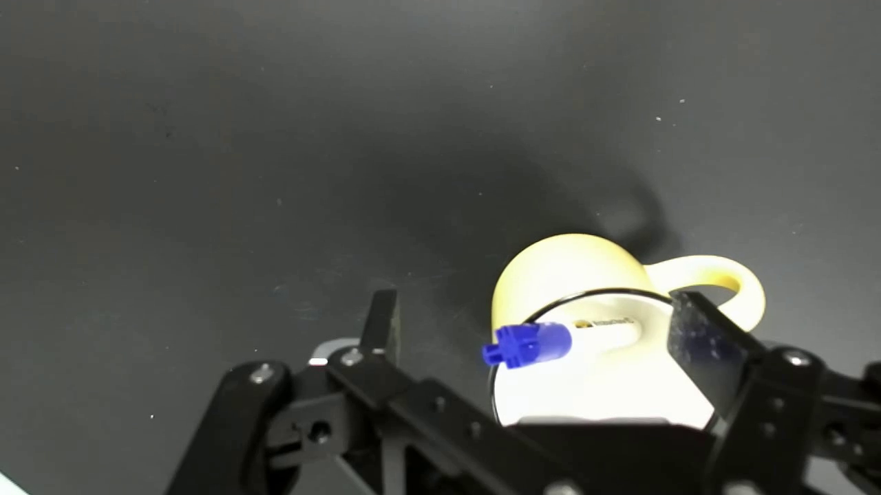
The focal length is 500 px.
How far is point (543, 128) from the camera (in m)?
0.25
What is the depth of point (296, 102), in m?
0.26
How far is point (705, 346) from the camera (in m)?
0.14
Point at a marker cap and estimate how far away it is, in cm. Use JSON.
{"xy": [540, 342], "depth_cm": 18.1}
